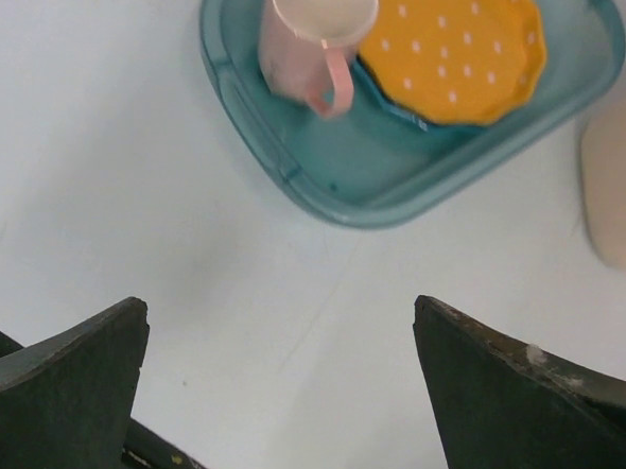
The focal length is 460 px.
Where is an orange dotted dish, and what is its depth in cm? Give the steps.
Position in the image: (451, 52)
Opposite edges: (364, 62), (545, 62)
Apparent size = 545 - 364 = 181 px
Physical size ≈ 18.0 cm
Depth = focal length × physical size / apparent size = 460 × 18.0 / 181 = 45.7 cm
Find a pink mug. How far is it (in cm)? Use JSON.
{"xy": [313, 31], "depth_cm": 33.0}
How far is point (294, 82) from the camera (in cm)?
37.6
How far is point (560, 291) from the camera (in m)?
0.454
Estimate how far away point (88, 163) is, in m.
0.390
